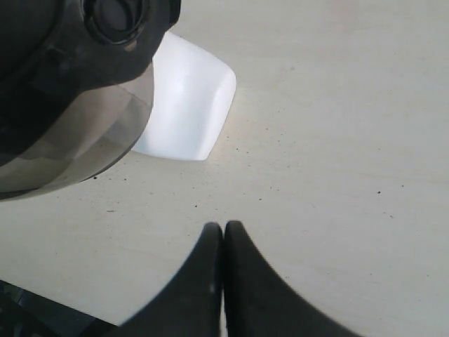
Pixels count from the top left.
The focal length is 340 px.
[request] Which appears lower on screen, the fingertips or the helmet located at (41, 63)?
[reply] the fingertips
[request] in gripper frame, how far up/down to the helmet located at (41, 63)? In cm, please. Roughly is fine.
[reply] up: 6 cm
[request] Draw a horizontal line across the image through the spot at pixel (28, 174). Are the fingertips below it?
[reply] yes
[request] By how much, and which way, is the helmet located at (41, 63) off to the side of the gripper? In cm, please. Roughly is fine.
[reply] left: 7 cm
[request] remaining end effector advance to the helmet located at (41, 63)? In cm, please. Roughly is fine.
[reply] 4 cm
